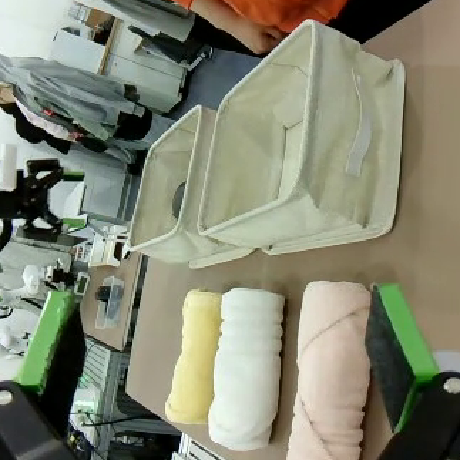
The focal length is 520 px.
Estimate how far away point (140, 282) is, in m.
2.175
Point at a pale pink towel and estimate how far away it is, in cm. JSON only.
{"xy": [333, 362], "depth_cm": 47.4}
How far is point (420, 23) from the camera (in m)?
0.591
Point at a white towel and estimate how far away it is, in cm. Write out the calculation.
Position in the image: (248, 362)
Endpoints: (215, 366), (279, 374)
Size in pixels = sqrt((279 - 215)^2 + (374 - 366)^2) = 64 px
True size: about 8.1 cm
Distance from the camera = focal length * true size / size in pixels = 520 * 8.1 / 64 = 65.8 cm
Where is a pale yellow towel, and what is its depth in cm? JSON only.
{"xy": [191, 396], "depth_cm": 72.5}
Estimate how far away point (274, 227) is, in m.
0.594
